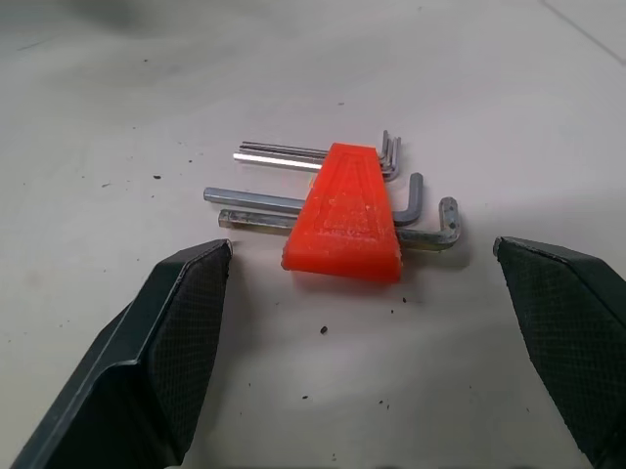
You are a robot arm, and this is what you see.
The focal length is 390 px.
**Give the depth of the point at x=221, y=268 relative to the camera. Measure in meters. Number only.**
0.095

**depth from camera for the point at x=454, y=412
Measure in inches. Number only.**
3.3

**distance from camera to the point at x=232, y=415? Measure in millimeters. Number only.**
83

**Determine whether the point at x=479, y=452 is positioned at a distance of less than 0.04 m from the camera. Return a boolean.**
false

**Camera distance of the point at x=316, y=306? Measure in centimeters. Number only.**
9.8

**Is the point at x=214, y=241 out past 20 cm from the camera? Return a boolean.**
false

